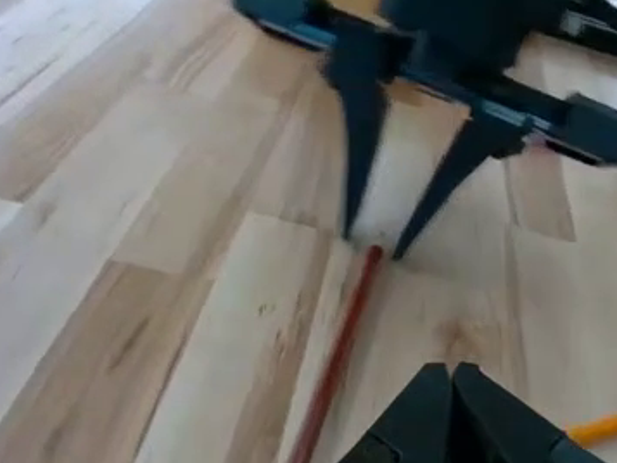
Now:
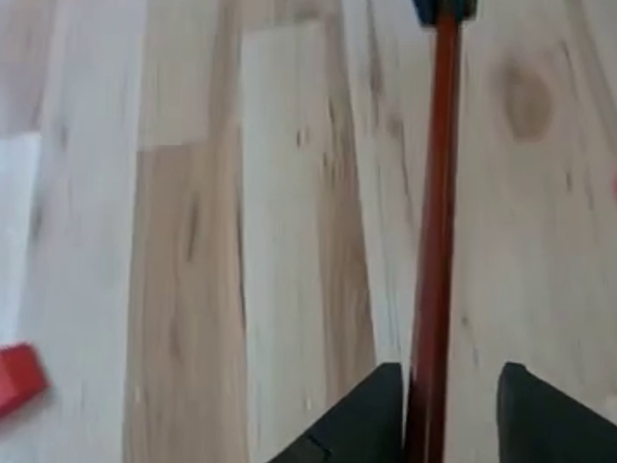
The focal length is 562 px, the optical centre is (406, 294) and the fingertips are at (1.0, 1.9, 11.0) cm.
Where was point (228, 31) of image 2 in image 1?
[235, 207]
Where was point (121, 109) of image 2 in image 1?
[112, 221]
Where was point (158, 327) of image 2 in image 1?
[42, 422]
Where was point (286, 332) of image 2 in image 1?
out of view
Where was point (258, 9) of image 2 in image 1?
[268, 201]
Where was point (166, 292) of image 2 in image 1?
[70, 392]
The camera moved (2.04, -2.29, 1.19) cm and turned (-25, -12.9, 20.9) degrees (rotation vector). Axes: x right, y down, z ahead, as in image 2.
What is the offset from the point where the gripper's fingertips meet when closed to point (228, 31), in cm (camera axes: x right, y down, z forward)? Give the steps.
Same point in image 1: (235, 207)
Lens distortion: small
With the camera's turn undone = (235, 207) rotated by (25, 12.9, -20.9) degrees = (281, -8)
Disparity in x = 281 - 228 = 53 px
Pixels from centre = 281 - 406 = -125 px
Depth = (focal length × move right - pixels from centre × move ahead) / disparity = (562 × 2.04 - (-125) × 1.19) / 53 = (1146.48 - (-148.75)) / 53 = 1295.23 / 53 = 24.4 cm
Right of the camera = (x - centre x) × depth / focal length = (228 - 406) × 24.4 / 562 = -7.7 cm
Down from the camera = (y - centre y) × depth / focal length = (31 - 294) × 24.4 / 562 = -11.4 cm
Offset = (right, down, depth) - fingertips = (-7.7, -11.4, 24.4) - (1.0, 1.9, 11.0) = (-8.7, -13.3, 13.4) cm
Between the fingers? no
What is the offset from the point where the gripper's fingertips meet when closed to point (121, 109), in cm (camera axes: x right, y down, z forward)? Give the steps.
Same point in image 1: (112, 221)
Lens distortion: small
With the camera's turn undone = (112, 221) rotated by (25, 12.9, -20.9) degrees = (182, 63)
Disparity in x = 182 - 121 = 61 px
Pixels from centre = 182 - 406 = -224 px
Depth = (focal length × move right - pixels from centre × move ahead) / disparity = (562 × 2.04 - (-224) × 1.19) / 61 = (1146.48 - (-266.56)) / 61 = 1413.04 / 61 = 23.2 cm
Right of the camera ≈ -11.8 cm
Down from the camera ≈ -7.8 cm
Offset = (right, down, depth) - fingertips = (-11.8, -7.8, 23.2) - (1.0, 1.9, 11.0) = (-12.8, -9.7, 12.2) cm
Between the fingers? no
